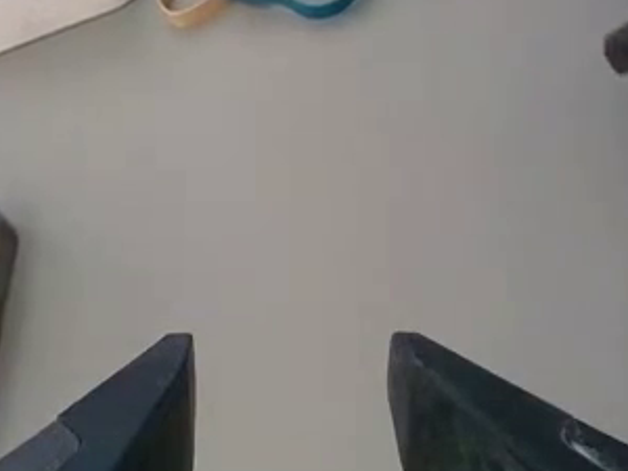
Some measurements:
1. For this image, determine the depth of the point at [375, 26]. Report lengths in cm. Roughly is fine. Tell me briefly.
From the viewpoint of this photo, the point at [375, 26] is 48cm away.
2. For this image, determine the depth of the point at [195, 310]. Report lengths in cm. Roughly is fine. Tell me briefly.
From the viewpoint of this photo, the point at [195, 310] is 41cm away.
3. For this image, determine the depth of the point at [465, 103]. Report lengths in cm. Roughly is fine. Tell me briefly.
From the viewpoint of this photo, the point at [465, 103] is 43cm away.
4. For this image, determine the depth of the point at [340, 143]. Report lengths in cm. Roughly is fine. Tell me briefly.
From the viewpoint of this photo, the point at [340, 143] is 44cm away.
5. For this image, determine the depth of the point at [185, 225]. Report lengths in cm. Roughly is fine. Tell me briefly.
From the viewpoint of this photo, the point at [185, 225] is 44cm away.
